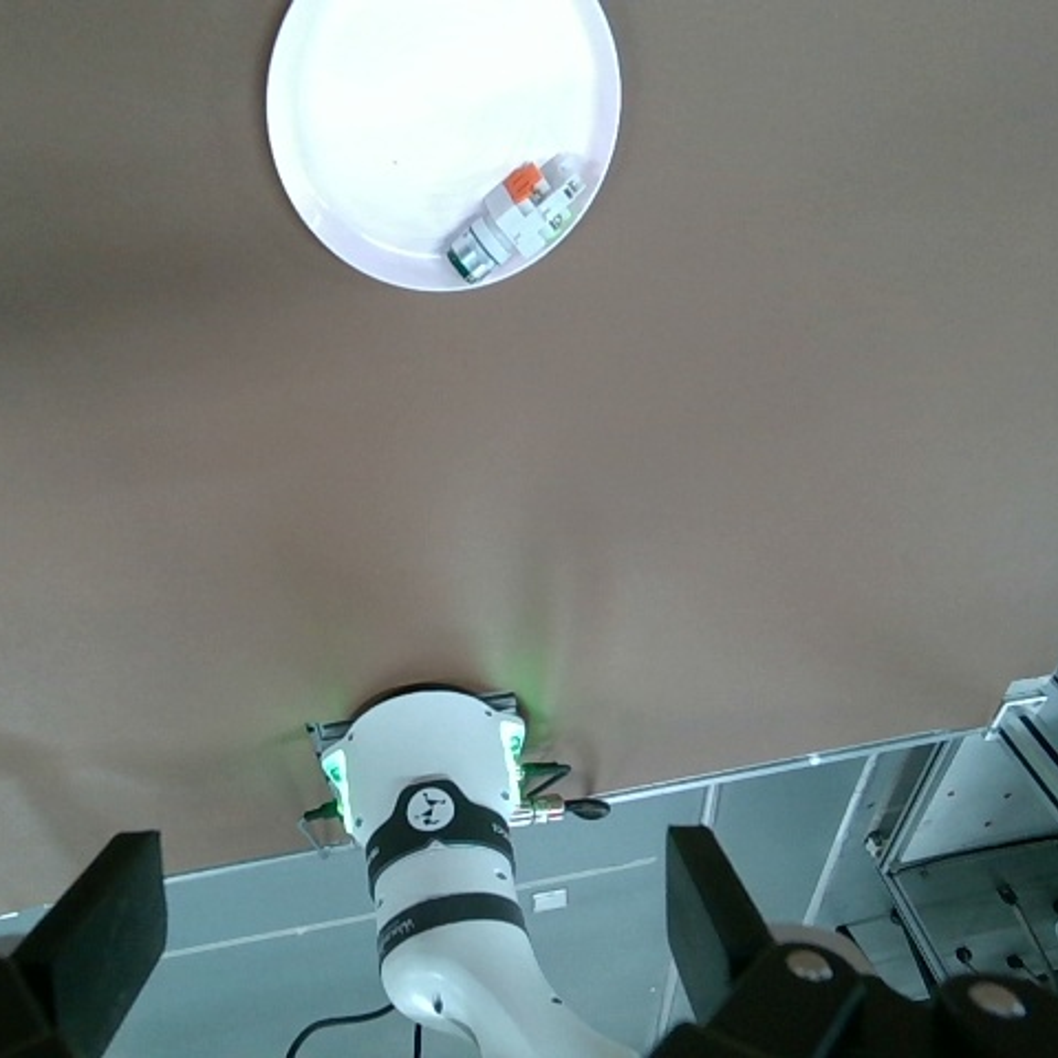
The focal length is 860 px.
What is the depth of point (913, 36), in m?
0.470
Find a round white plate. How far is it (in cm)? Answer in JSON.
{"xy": [406, 104], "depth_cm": 44.9}
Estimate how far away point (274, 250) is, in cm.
48.8
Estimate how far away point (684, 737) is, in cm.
87.0
